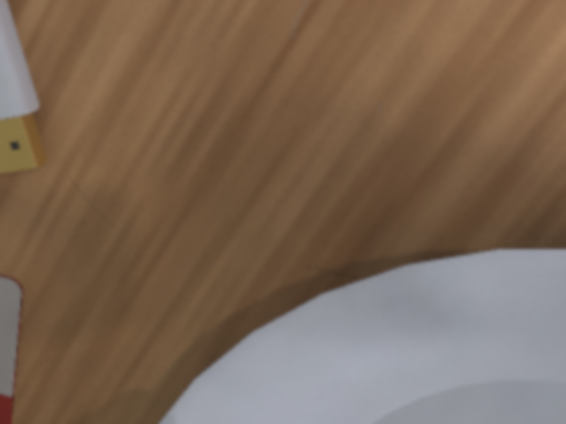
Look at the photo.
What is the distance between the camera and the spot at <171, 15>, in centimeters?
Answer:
13 centimeters
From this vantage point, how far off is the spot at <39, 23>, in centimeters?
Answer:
14 centimeters
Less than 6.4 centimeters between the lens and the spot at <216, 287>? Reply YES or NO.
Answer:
NO
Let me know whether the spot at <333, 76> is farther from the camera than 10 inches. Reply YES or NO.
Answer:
NO
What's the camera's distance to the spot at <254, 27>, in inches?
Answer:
5 inches
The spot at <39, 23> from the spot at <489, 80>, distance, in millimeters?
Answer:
95 millimeters
